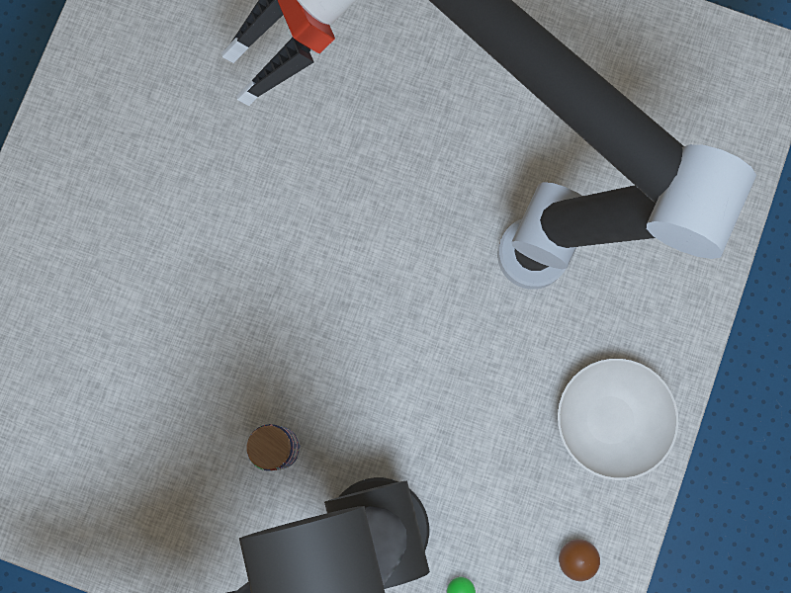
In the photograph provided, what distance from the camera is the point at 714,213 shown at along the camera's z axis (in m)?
0.99

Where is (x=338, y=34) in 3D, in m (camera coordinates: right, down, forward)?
(-0.086, -0.397, 1.597)

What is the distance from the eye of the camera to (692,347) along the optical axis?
1529 mm

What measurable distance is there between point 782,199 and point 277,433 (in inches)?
56.46

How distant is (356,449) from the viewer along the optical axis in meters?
1.50

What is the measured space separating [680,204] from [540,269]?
504 mm

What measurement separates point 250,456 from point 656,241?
0.67 metres

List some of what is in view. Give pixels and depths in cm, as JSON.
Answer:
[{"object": "jar", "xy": [273, 448], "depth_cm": 136.9}, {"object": "bowl", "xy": [618, 419], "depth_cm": 150.9}]

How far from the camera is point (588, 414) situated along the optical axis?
1.51 m

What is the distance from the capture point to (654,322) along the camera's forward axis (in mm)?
1534

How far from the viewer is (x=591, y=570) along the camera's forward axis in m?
1.43

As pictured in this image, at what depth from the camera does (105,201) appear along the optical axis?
5.107ft

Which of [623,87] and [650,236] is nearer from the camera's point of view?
[650,236]

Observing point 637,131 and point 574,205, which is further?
point 574,205

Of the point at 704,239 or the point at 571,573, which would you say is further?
the point at 571,573

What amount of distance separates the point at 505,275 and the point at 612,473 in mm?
318

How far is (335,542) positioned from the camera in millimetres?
847

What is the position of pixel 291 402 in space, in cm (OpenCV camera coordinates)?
(-15.0, 15.2, 151.4)
